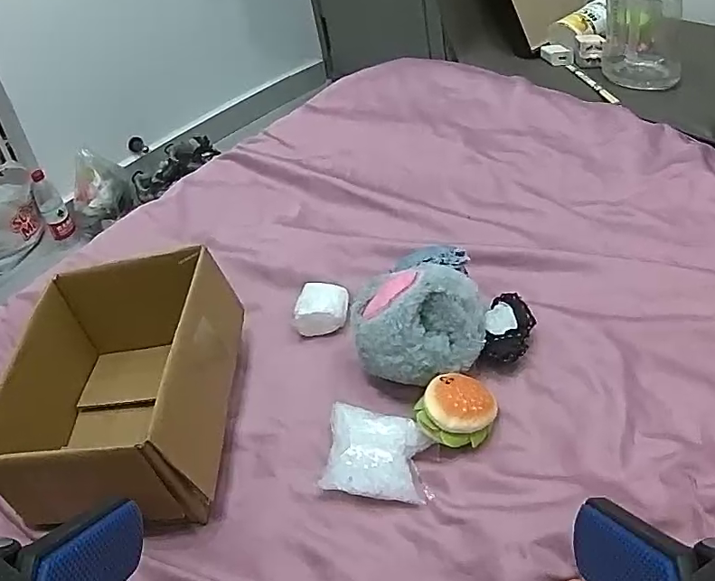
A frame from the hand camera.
<question>distance from camera to the surface at (499, 290)? A rough figure will do. Write numbers in words.</question>
<answer>fifty-six centimetres</answer>
<question>Is the surface at (258, 242) nearer than 30 centimetres to the camera or not? (yes/no)</question>
<answer>no</answer>
<question>The surface at (499, 290) and the surface at (526, 143): distance? A rough figure will do. Write numbers in words.</question>
<answer>twenty-four centimetres</answer>
<question>Please report the distance between the lens and the surface at (526, 143). A rough figure will do. Write numbers in words.</question>
<answer>seventy-two centimetres</answer>
<question>Compute the depth of the surface at (512, 56) in camera coordinates. A rough figure will do. Write numbers in words.</question>
<answer>one hundred centimetres</answer>
